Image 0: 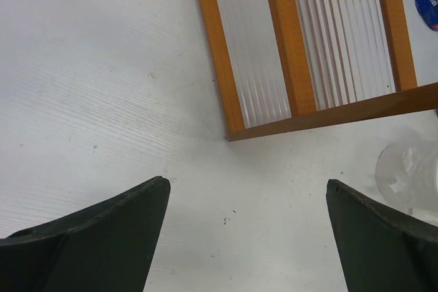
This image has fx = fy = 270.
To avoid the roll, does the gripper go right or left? Left.
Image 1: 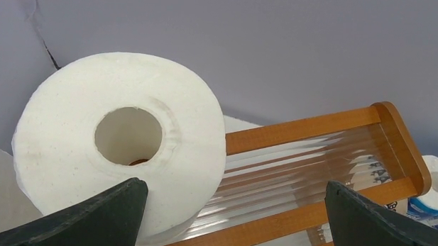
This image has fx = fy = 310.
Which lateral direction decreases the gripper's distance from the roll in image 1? Left.
